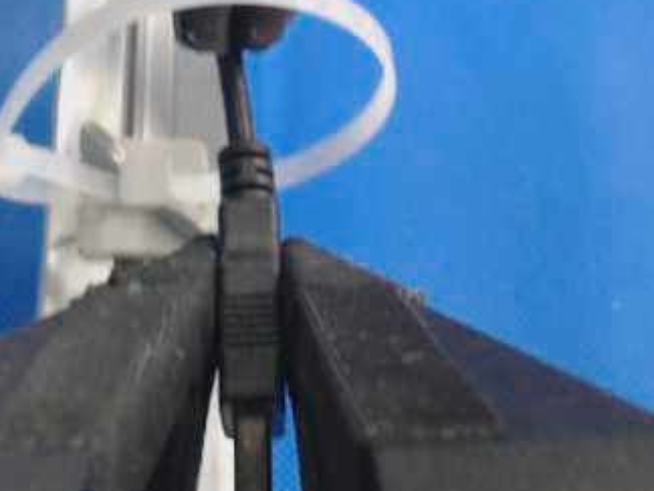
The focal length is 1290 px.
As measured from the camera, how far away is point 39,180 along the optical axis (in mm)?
179

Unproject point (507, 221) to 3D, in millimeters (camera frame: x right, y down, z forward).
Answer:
(34, -5, 243)

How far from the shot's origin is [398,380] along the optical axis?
9.0 centimetres

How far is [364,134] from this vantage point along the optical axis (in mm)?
191

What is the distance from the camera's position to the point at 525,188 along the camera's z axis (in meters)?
0.248

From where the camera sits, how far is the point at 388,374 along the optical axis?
0.092 metres

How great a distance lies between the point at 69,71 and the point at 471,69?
0.092 meters

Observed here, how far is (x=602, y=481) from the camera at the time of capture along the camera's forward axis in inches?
2.81

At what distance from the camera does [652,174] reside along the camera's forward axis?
0.257 meters

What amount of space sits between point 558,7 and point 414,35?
1.36 inches

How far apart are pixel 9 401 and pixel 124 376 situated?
0.010 metres

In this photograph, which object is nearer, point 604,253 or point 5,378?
point 5,378

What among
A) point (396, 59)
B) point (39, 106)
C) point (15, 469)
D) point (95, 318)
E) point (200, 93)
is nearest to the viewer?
point (15, 469)

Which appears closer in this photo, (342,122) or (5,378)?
(5,378)

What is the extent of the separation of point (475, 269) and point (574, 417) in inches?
6.16

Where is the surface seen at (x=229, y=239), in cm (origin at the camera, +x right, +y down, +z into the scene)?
(-1.1, -0.1, 15.0)

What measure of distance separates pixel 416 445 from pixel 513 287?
0.537 ft

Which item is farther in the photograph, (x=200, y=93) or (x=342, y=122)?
(x=342, y=122)

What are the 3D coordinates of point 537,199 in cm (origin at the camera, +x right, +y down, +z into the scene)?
(4.0, -0.9, 24.7)

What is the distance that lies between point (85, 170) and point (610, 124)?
0.396ft

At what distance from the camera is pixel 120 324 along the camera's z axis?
105 millimetres

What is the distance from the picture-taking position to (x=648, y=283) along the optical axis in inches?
9.58

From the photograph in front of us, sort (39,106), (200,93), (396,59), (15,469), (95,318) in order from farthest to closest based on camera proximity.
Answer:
(396,59) > (39,106) > (200,93) > (95,318) > (15,469)
